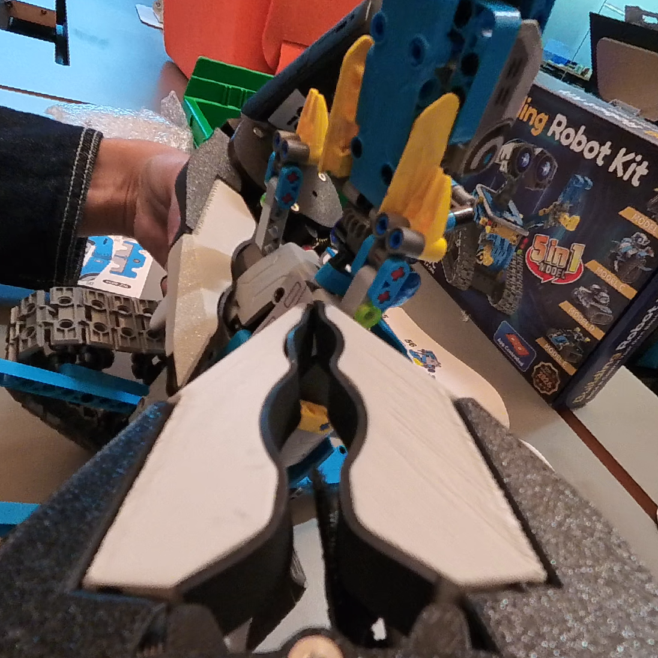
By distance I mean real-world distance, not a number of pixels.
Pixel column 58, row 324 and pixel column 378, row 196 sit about 14.4 cm from each other.
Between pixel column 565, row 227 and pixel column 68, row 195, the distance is 38.9 cm.
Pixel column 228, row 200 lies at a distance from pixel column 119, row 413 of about 11.4 cm.
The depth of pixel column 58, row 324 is 20.3 cm.
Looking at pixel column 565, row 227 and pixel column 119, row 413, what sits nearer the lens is pixel column 119, row 413.
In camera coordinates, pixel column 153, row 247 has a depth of 31.0 cm.
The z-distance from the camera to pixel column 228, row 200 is 21.7 cm.
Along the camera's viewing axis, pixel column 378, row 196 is 15.2 cm out.
